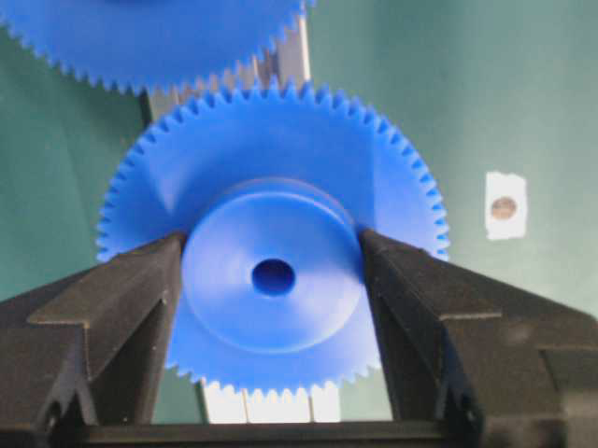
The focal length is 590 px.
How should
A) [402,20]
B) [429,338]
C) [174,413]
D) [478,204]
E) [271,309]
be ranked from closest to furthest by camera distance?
[429,338], [271,309], [402,20], [478,204], [174,413]

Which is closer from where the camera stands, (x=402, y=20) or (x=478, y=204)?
(x=402, y=20)

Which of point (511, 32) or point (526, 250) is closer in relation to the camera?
point (511, 32)

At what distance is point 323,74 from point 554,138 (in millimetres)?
105

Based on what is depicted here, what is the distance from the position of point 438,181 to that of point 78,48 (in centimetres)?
15.9

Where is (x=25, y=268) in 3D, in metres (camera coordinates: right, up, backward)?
(-0.128, -0.023, -0.288)

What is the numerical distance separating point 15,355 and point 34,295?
0.087 feet

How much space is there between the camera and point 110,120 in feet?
0.850

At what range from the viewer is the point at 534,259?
282 mm

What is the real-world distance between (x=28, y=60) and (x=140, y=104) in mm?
49

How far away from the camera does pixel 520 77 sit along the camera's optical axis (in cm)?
24.9

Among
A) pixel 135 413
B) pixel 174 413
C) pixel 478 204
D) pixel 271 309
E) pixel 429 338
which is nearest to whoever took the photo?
pixel 429 338

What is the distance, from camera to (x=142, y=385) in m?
0.137

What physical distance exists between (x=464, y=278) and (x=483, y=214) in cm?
17.0

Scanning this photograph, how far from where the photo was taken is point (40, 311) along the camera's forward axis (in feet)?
0.342

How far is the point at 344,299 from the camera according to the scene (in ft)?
0.522

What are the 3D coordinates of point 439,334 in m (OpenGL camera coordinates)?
(0.024, -0.018, -0.094)

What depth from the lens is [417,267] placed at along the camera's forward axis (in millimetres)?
121

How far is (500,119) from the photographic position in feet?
0.839

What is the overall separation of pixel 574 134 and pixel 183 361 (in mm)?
192

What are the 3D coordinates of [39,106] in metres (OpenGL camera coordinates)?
(-0.108, 0.049, -0.257)

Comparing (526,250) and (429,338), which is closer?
(429,338)

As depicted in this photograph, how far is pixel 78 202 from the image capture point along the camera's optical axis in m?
0.274
